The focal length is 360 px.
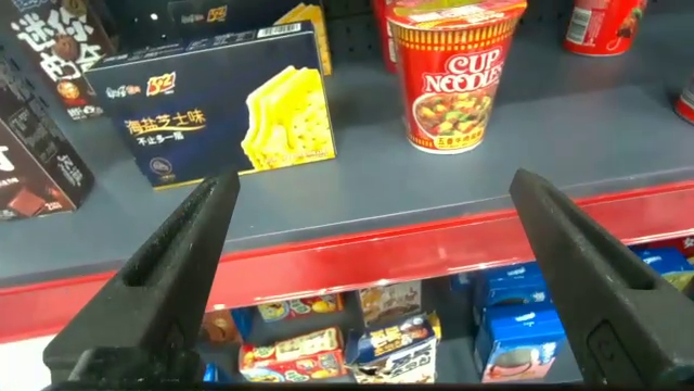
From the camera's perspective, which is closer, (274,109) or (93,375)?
(93,375)

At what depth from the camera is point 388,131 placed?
318 mm

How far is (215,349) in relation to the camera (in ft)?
1.907

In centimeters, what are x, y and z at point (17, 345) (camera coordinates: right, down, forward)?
(-23.3, 10.2, 25.0)

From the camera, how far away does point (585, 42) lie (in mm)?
390

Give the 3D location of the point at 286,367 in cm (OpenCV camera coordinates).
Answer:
(-8.8, 24.2, 51.6)

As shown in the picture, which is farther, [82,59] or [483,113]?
[82,59]

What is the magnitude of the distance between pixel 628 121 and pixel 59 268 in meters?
0.453

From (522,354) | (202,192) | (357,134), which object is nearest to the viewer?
(202,192)

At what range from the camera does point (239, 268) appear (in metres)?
0.238

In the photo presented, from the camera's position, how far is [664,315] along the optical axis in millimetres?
72

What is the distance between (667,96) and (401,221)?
287 mm

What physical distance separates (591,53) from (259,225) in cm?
40.5

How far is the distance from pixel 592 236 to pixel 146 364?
10.8 cm

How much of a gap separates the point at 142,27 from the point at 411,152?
340 millimetres

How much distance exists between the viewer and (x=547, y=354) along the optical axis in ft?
1.572

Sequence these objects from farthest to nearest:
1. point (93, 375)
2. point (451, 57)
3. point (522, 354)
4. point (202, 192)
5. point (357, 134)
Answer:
point (522, 354) > point (357, 134) > point (451, 57) > point (202, 192) > point (93, 375)

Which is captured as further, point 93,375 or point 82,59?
point 82,59

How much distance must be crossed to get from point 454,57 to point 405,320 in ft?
1.125

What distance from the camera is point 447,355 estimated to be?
569 millimetres

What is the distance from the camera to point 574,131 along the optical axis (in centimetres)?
29.4

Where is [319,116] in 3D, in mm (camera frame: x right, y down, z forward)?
(-21, -63, 266)

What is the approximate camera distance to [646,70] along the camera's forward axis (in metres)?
0.358
